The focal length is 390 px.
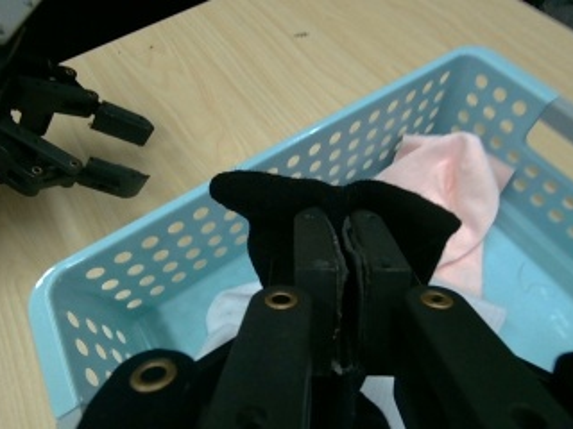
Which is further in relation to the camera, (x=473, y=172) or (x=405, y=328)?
(x=473, y=172)

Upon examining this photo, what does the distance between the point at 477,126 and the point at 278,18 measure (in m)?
0.244

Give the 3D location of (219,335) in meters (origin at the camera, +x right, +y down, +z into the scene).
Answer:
(-0.039, 0.070, 0.227)

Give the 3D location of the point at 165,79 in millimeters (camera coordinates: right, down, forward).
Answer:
(-113, -127, 369)

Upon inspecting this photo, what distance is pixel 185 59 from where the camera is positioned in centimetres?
38.1

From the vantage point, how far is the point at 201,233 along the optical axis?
0.224 meters

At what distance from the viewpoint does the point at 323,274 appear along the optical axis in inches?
3.01

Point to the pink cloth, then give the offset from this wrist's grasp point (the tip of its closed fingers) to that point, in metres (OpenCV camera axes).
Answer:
(461, 188), offset (0.105, -0.024, 0.147)

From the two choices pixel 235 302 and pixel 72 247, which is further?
pixel 72 247

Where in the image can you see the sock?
(280, 201)

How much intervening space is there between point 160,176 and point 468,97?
0.236 metres

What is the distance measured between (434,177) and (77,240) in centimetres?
26.1

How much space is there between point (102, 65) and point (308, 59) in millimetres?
201

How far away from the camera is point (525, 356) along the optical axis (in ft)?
0.742

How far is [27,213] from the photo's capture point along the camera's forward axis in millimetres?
303

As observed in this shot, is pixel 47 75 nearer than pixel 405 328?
No

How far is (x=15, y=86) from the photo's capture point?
9.63 inches

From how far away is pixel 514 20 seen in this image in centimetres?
38.2

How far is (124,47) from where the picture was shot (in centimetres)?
39.5
